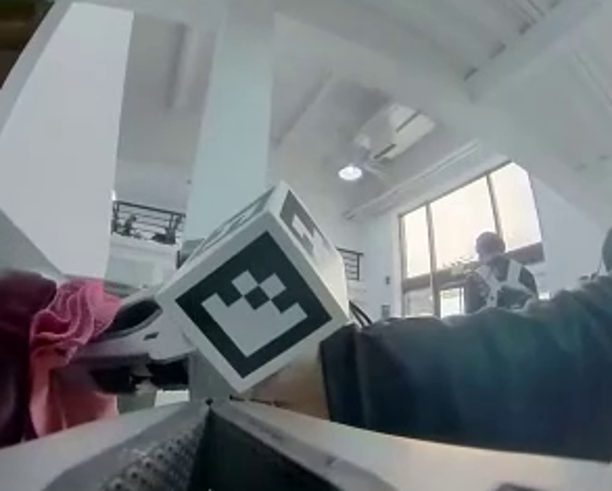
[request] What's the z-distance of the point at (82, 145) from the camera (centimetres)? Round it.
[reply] 185 cm.
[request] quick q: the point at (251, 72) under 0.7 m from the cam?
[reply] No.
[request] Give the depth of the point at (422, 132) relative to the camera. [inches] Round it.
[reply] 237 in.
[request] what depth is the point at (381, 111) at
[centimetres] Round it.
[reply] 558 cm.
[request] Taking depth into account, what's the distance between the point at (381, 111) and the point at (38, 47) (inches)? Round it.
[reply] 216 in.
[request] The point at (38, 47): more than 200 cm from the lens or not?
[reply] No.
